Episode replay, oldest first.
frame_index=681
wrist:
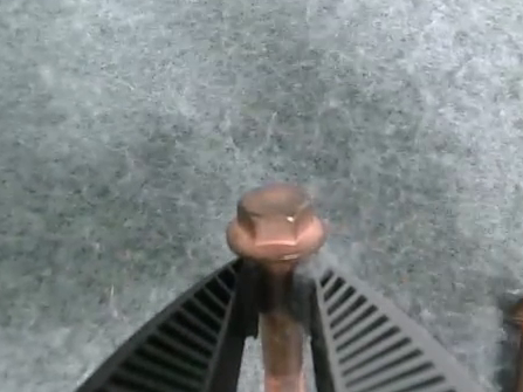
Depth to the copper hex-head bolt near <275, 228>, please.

114 mm

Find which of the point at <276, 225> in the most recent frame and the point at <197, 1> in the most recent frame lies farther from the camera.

The point at <197, 1> in the most recent frame

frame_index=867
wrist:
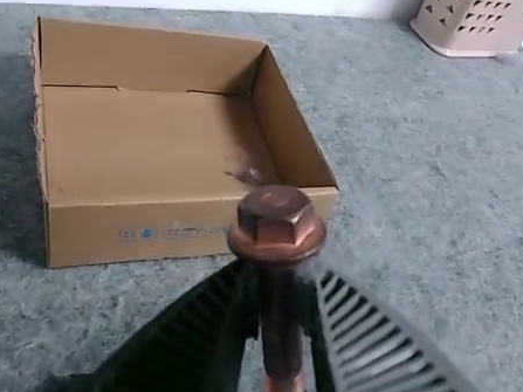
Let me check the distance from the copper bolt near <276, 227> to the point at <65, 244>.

178 mm

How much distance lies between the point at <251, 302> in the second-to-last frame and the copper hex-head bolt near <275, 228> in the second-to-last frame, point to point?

19 mm

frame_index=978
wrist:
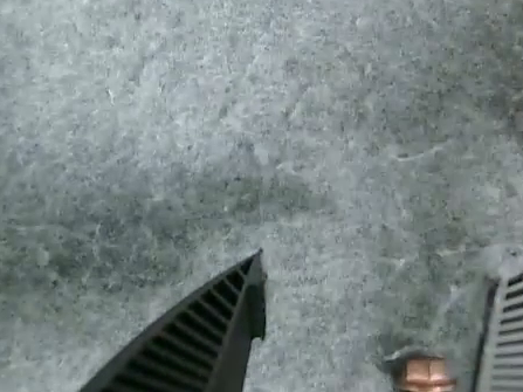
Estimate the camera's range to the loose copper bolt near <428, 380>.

170 mm

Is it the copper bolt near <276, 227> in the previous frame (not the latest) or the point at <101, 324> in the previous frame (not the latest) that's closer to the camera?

The copper bolt near <276, 227> in the previous frame (not the latest)

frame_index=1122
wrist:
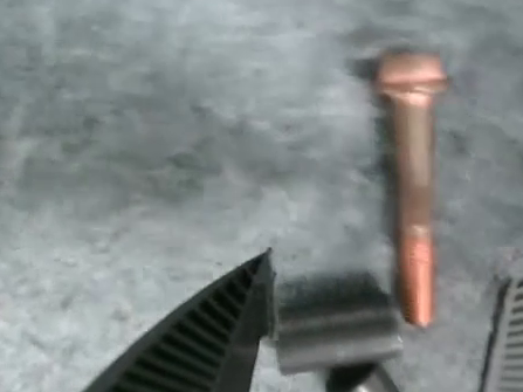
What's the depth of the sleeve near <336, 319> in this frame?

146 mm

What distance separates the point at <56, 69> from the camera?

147 mm

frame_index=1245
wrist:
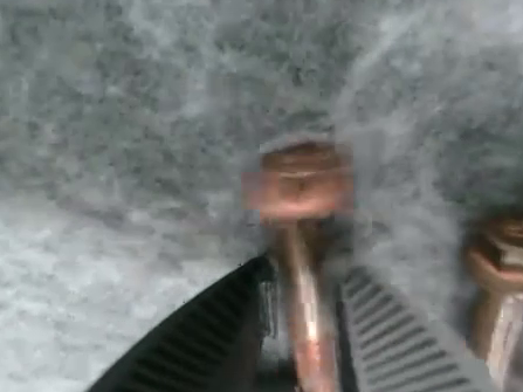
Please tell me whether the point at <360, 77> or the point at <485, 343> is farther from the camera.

The point at <485, 343>

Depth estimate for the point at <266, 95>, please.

103 mm

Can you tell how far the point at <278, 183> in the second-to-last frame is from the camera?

150 mm

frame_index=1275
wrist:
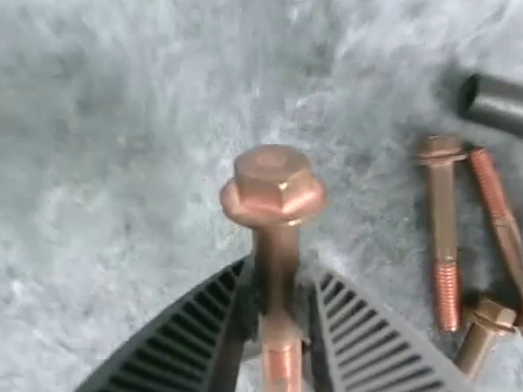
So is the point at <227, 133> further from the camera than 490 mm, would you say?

No

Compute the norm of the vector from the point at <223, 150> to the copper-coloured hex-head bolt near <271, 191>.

99 mm

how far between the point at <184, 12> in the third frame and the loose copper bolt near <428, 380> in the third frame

170 mm

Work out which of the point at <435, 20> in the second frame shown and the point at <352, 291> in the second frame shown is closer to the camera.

The point at <352, 291> in the second frame shown

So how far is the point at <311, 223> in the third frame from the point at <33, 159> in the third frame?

107 mm

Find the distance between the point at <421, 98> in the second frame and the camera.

531 mm

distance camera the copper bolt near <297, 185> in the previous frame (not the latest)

109 mm

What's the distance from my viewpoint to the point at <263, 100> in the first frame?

217 mm

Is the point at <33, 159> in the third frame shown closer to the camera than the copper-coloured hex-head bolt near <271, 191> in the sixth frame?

No

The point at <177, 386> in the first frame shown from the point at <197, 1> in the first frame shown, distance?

182 mm

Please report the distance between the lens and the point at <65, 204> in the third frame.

199 mm

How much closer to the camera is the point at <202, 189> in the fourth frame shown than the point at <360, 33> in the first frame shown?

82 mm

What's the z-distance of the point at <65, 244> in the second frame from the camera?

260 mm

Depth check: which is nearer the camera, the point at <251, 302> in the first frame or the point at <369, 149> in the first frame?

The point at <251, 302> in the first frame

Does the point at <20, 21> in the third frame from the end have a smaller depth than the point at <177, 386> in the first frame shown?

No

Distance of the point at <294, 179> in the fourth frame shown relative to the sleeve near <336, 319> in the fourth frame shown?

41 mm

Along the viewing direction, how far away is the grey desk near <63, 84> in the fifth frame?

106 mm

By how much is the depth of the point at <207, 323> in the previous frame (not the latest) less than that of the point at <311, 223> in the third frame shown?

91 mm

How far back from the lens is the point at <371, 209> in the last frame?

201 mm

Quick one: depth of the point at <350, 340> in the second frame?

98 mm

